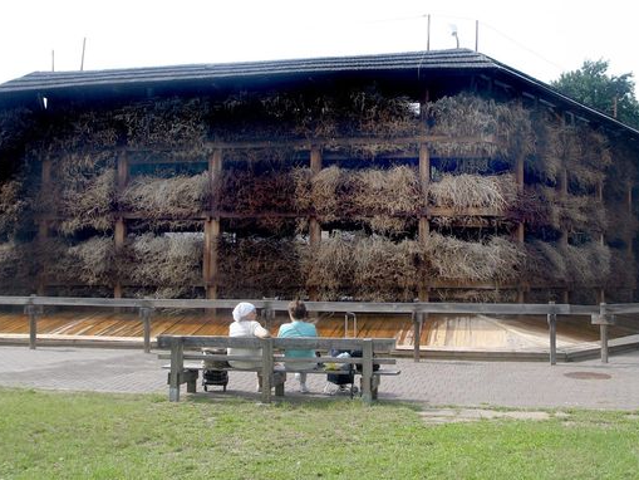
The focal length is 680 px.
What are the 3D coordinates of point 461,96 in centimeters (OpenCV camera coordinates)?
(331, -335, 1575)

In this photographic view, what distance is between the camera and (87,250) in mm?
17361

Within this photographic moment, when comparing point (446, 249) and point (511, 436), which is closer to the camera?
point (511, 436)

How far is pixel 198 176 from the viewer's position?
17.1m

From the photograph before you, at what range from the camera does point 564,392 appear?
897 cm

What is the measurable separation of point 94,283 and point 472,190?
9.66m

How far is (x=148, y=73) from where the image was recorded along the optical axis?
18545mm

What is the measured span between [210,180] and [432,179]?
5.50 m

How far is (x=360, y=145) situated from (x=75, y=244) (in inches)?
316

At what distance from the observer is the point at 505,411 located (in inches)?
298

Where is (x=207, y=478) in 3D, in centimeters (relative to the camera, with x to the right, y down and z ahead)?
(-84, 178, 510)

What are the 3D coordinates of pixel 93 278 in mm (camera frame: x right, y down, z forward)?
(-5715, 968, 17233)

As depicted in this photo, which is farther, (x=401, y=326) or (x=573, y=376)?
(x=401, y=326)

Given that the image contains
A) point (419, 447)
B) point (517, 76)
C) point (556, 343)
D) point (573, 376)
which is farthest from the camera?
point (517, 76)

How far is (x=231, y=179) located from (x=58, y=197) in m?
4.85

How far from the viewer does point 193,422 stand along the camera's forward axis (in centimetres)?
690

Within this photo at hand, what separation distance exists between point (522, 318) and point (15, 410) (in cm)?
1145

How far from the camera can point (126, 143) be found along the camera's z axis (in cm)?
1780

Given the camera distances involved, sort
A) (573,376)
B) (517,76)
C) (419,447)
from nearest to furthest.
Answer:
(419,447) → (573,376) → (517,76)

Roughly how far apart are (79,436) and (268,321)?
278 inches

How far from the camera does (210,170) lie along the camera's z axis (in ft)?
56.4

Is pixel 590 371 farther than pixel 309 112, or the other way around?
pixel 309 112

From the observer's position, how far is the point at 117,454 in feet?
18.8
